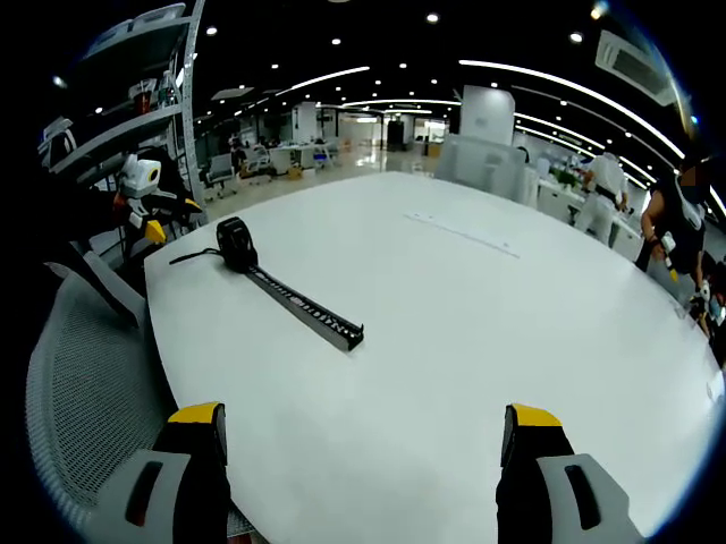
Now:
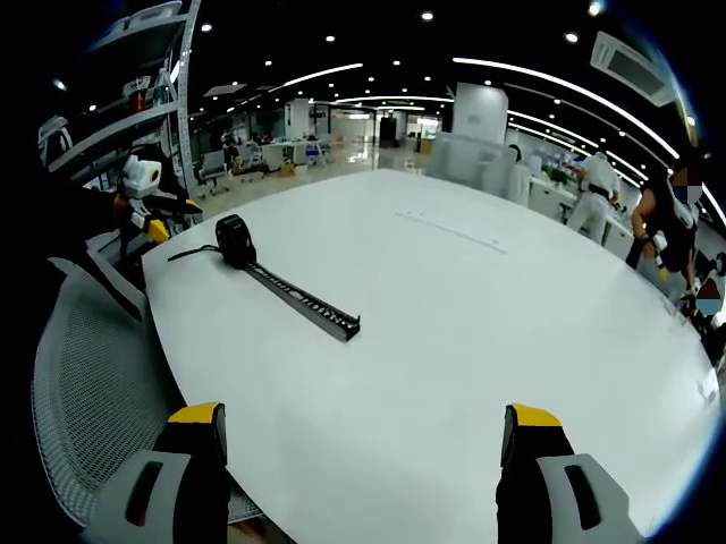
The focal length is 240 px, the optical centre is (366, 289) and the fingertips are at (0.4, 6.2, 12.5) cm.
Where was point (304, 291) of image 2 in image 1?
[305, 297]
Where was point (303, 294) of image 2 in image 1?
[304, 300]
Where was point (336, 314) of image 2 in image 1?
[338, 322]
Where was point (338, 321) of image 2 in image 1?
[340, 329]
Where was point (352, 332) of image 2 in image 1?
[354, 342]
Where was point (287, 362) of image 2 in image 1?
[286, 371]
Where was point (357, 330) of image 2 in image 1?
[360, 340]
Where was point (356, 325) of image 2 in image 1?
[359, 335]
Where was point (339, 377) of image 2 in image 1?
[340, 389]
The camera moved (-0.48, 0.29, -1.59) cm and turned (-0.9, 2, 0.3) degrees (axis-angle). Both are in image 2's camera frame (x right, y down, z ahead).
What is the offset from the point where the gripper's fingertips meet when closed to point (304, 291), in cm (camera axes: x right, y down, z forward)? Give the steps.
Match in image 1: (305, 297)
Lens distortion: small
Without the rotation = (305, 297) rotated by (0.9, -2, -0.3) degrees = (296, 294)
Parallax in x = 296 - 304 = -8 px, too small to triangulate
Depth by eye ≈ 32.2 cm
Right of the camera = (x - centre x) × depth / focal length = (304 - 366) × 32.2 / 240 = -8.3 cm
Down from the camera = (y - centre y) × depth / focal length = (291 - 289) × 32.2 / 240 = 0.3 cm
From the fingertips = (right, down, depth) - fingertips = (-8.3, 0.3, 32.2) - (0.4, 6.2, 12.5) = (-8.7, -5.9, 19.7) cm
Between the fingers? no
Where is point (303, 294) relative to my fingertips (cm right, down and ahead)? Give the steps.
Match in image 1: (304, 300)
Lens distortion: small
Without the rotation = (304, 300) rotated by (0.9, -2, -0.3) degrees = (295, 297)
Parallax in x = 295 - 303 = -8 px, too small to triangulate
Depth by eye ≈ 31.9 cm
Right of the camera = (x - centre x) × depth / focal length = (303 - 366) × 31.9 / 240 = -8.4 cm
Down from the camera = (y - centre y) × depth / focal length = (294 - 289) × 31.9 / 240 = 0.7 cm
From the fingertips = (right, down, depth) - fingertips = (-8.4, 0.7, 31.9) - (0.4, 6.2, 12.5) = (-8.8, -5.5, 19.4) cm
Between the fingers? no
